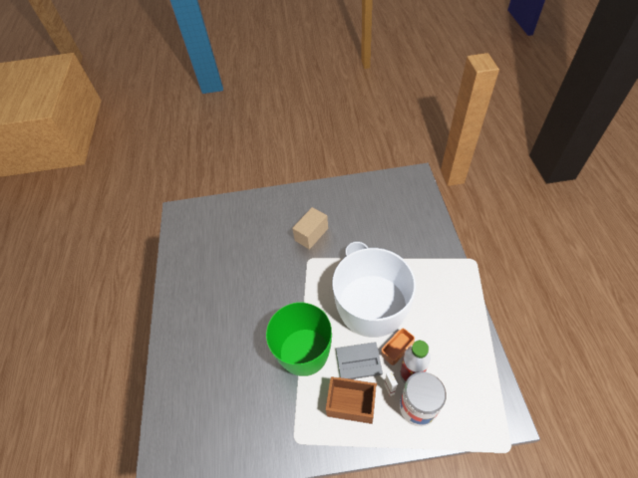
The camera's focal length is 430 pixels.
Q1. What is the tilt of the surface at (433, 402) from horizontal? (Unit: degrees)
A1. 0

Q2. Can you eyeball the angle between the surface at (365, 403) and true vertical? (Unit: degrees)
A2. 90

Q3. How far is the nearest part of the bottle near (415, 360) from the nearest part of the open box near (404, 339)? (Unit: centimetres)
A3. 1.4

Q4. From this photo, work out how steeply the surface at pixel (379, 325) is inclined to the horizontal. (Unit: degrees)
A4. 89

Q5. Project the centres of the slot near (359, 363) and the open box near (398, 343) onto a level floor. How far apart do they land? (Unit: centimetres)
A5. 9.0

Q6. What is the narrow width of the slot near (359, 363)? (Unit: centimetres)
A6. 1.5

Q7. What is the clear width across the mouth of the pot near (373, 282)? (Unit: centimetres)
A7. 16.5

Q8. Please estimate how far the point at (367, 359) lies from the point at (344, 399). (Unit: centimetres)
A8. 9.5

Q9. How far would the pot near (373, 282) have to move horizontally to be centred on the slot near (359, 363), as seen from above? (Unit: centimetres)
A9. 14.2

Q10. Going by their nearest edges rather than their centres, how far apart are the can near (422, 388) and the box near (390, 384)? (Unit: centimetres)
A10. 1.4

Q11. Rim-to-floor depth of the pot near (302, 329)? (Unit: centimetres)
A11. 11.0

